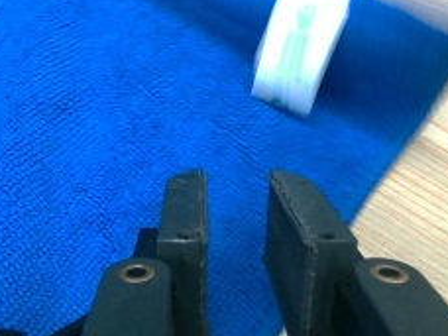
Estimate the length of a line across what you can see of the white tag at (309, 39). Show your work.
Actual size ≈ 2.2 cm
Edge pixels: (268, 23), (332, 48)
Apparent size = sqrt((332 - 268)^2 + (48 - 23)^2) = 69 px
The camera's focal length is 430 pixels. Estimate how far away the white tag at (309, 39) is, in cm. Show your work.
Depth = focal length * actual size / apparent size = 430 * 2.2 / 69 = 13.7 cm
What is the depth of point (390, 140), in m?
0.143
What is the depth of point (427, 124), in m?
0.146
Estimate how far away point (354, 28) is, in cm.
13.9
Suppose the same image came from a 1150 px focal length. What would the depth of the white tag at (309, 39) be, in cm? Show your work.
Depth = focal length * actual size / apparent size = 1150 * 2.2 / 69 = 36.7 cm
